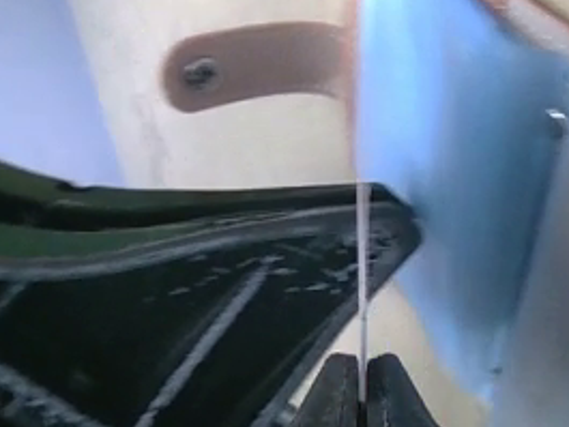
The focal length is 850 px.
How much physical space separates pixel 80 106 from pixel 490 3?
64.2 cm

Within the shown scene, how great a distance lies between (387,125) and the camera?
0.20 metres

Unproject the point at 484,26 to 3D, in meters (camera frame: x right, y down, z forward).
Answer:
(0.036, -0.034, 0.152)

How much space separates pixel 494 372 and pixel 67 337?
0.311ft

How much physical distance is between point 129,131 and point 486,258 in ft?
1.61

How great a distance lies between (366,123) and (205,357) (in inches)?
2.73

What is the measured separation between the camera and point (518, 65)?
0.477 ft

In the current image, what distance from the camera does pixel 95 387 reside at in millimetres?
186

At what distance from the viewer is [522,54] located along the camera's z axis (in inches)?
5.65

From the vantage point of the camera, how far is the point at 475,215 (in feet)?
0.57

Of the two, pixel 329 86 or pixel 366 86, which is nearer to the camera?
pixel 366 86

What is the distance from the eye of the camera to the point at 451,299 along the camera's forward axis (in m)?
0.19

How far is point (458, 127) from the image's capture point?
0.17 metres

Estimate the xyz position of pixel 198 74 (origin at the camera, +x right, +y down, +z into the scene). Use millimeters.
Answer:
(-21, -35, 221)

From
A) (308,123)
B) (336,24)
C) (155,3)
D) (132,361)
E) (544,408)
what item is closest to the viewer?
(544,408)

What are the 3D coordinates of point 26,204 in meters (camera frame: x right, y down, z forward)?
(-0.059, -0.002, 0.201)

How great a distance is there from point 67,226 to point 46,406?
44 millimetres

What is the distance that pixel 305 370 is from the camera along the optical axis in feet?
0.64

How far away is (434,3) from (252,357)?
87 millimetres

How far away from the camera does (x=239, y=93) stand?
0.23 metres

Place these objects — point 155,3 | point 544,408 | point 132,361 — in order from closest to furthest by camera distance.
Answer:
point 544,408 < point 132,361 < point 155,3

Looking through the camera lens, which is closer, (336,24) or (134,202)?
(134,202)

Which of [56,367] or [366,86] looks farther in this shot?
[366,86]
